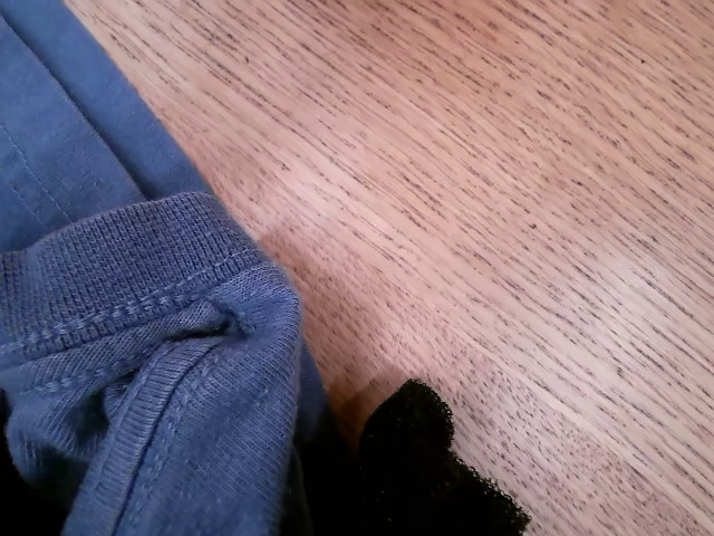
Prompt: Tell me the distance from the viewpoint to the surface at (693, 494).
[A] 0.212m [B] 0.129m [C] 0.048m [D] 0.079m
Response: D

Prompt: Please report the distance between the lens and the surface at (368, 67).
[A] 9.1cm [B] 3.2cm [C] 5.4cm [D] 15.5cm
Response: A

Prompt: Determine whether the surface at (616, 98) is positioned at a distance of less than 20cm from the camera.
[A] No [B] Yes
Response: B

